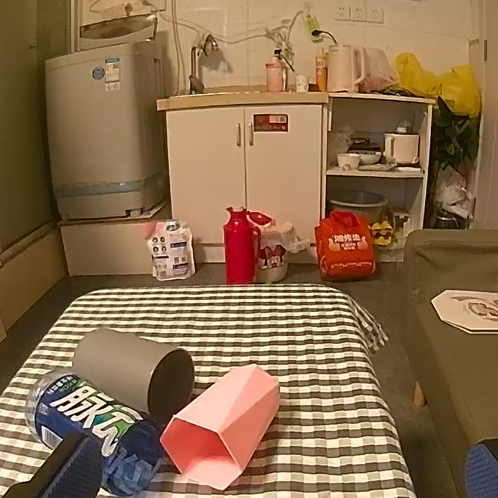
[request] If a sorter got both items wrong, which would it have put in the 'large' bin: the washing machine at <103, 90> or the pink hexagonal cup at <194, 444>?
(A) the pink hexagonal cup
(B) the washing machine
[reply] A
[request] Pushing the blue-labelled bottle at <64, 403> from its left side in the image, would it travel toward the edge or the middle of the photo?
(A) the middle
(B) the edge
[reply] A
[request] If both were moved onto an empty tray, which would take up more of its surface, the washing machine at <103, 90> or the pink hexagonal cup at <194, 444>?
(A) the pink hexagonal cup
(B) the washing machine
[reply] B
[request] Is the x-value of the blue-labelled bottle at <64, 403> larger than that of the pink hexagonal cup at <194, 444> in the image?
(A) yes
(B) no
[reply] B
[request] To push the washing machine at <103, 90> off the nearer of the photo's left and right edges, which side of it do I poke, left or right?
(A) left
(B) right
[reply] B
